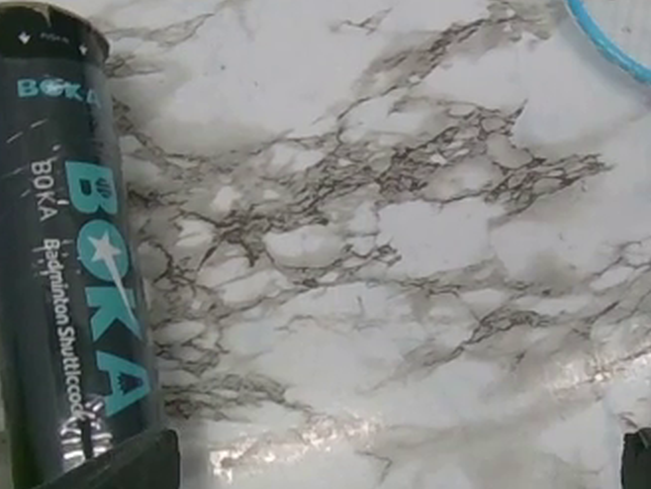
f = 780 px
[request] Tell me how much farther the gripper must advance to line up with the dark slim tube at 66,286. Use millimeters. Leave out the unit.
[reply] 146
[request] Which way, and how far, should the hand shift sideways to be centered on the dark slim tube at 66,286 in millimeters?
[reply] 149 to the left
